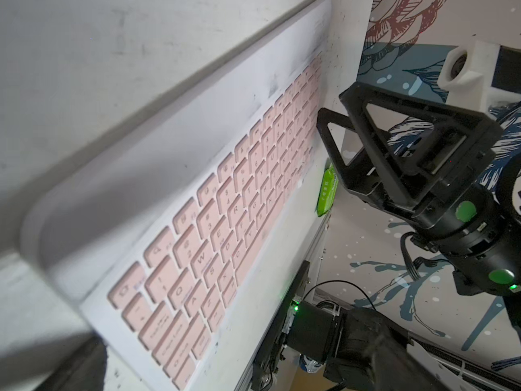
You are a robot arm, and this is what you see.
Input: How far should the end effector advance along its axis to be level with the keypad at pixel (220, 217)?
Output: 6.3 centimetres
Input: What's the sideways correction so the jaws line up with the keypad at pixel (220, 217)?
Output: left by 0.9 centimetres
